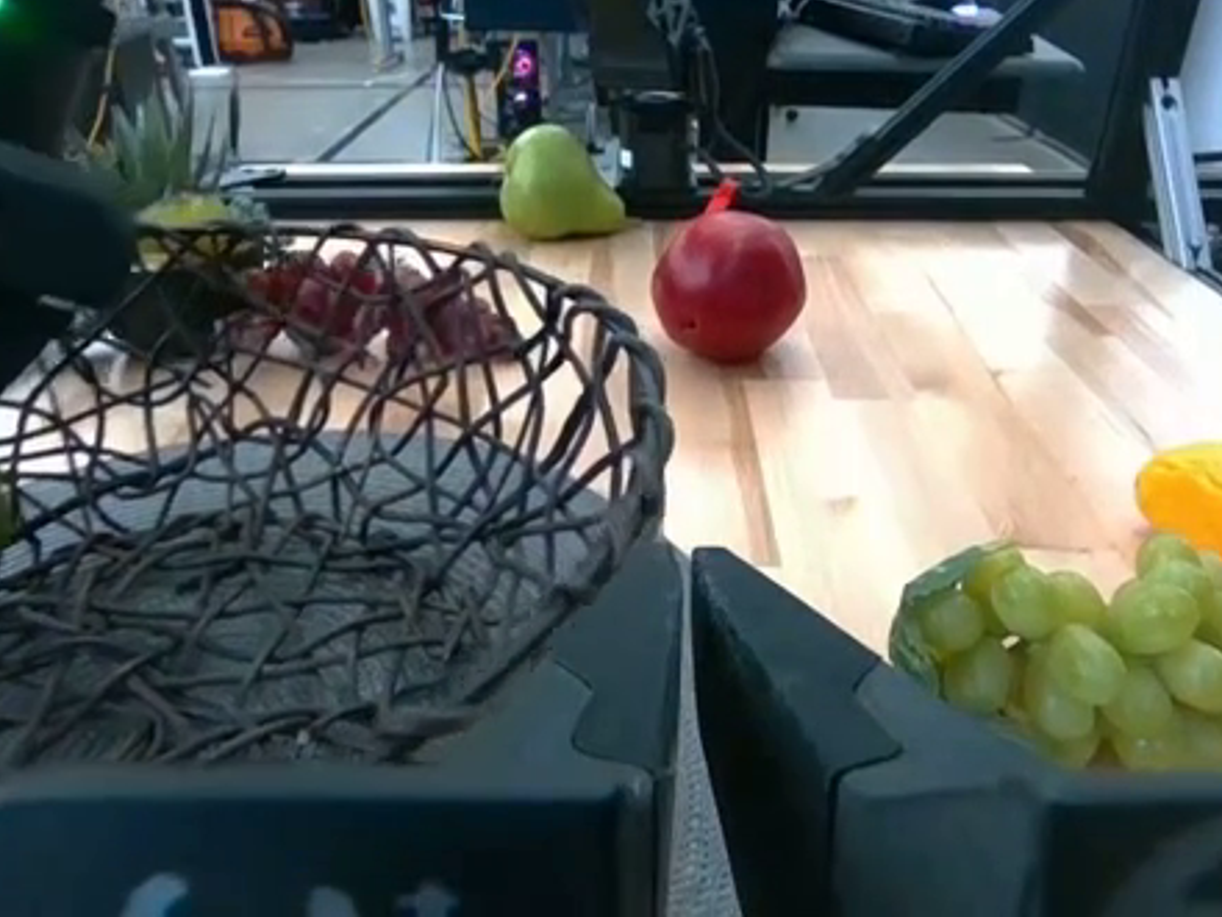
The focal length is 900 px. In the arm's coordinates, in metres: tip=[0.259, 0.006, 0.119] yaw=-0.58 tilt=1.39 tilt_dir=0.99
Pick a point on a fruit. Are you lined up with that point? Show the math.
Fruit: at (704, 262)
Where the gripper would land, going straight down: below the image
Gap right in the image ~ 0.034 m
Gap up in the image ~ 0.325 m
Image right, in the arm's axes = (cos(yaw), sin(yaw)) = (cos(-0.58), sin(-0.58)) = (0.836, -0.548)
Image up, in the arm's axes = (-sin(yaw), cos(yaw)) = (0.548, 0.836)
Move = gap right * image right + gap up * image up = 0.034 * (0.836, -0.548) + 0.325 * (0.548, 0.836) = (0.207, 0.253) m
Goal = tip + move = (0.259, 0.006) + (0.207, 0.253) = (0.466, 0.259) m
Distance to move = sqrt(0.207**2 + 0.253**2) = 0.327 m
Lined up (within 0.02 m)? 0.327 >= 0.02, so no
